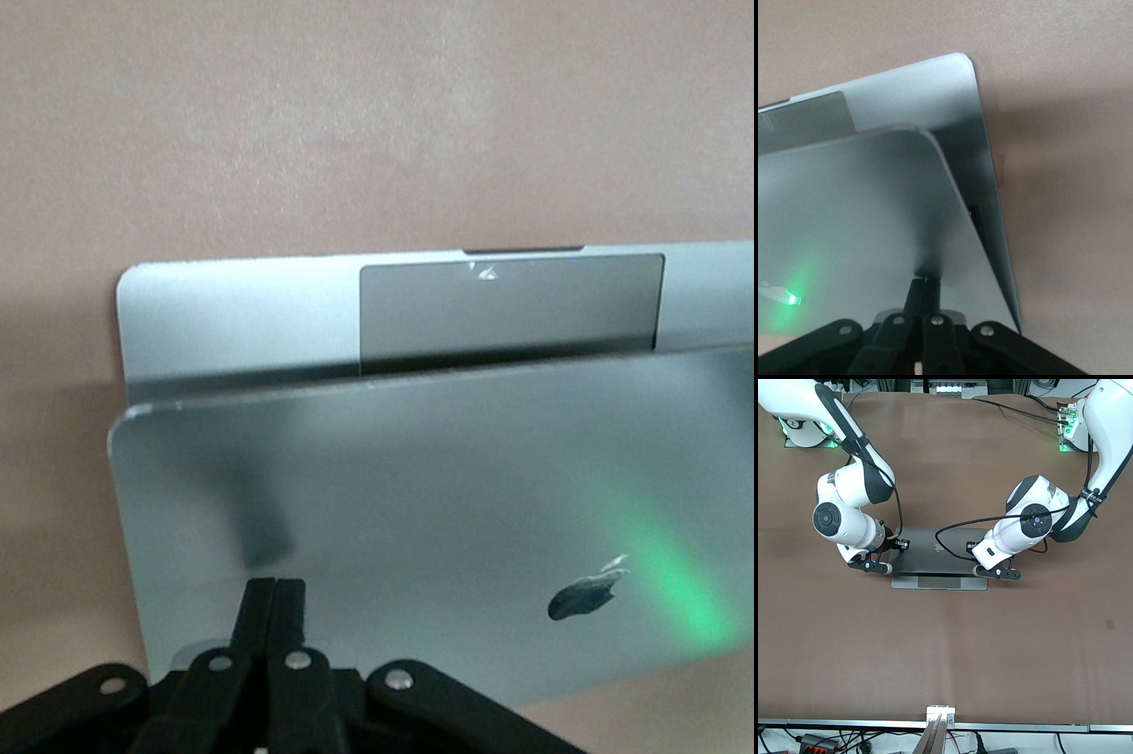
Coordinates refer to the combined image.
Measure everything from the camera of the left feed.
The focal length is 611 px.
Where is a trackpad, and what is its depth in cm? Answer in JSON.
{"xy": [514, 306], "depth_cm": 23.9}
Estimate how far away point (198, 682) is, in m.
0.111
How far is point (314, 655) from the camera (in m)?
0.119
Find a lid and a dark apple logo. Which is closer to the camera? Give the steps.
Lid: at (435, 501), depth ≈ 19.3 cm
Dark apple logo: at (586, 593), depth ≈ 24.7 cm
Comparison: 19.3 < 24.7
Closer to the camera: lid
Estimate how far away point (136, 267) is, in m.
0.199
